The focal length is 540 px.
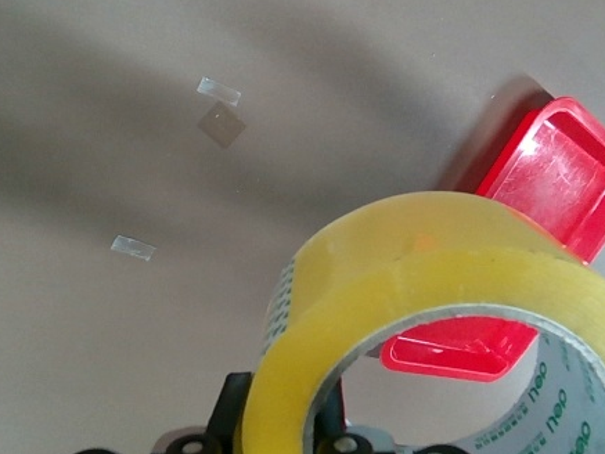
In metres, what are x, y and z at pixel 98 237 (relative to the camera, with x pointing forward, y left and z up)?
(0.386, 0.145, -0.007)

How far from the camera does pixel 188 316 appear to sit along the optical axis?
46.1cm

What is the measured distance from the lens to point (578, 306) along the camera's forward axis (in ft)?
0.39

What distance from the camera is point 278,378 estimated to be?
12.5cm

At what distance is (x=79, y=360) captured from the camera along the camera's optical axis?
43.3 centimetres

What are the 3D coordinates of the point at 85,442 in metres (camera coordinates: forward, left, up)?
(0.480, 0.190, -0.188)

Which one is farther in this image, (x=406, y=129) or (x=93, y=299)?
(x=406, y=129)

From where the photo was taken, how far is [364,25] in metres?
0.40

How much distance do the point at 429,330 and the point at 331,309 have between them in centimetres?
53.0

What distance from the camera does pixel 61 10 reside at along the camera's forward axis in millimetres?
303

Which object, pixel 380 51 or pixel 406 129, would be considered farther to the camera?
pixel 406 129

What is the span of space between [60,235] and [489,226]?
1.057ft

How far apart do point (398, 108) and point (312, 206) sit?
0.365ft

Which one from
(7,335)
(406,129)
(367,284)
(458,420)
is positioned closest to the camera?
(367,284)

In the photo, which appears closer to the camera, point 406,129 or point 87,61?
point 87,61

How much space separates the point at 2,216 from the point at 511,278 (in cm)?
33.3

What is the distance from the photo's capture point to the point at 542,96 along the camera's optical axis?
20.67 inches

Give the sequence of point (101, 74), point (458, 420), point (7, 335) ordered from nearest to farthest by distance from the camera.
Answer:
point (101, 74) → point (7, 335) → point (458, 420)

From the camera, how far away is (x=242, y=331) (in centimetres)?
50.0

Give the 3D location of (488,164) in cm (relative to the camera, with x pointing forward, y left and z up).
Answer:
(53.8, -18.9, 6.4)

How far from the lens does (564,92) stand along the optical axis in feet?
1.76

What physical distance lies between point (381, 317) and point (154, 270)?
0.33 m

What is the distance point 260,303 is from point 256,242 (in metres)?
0.07
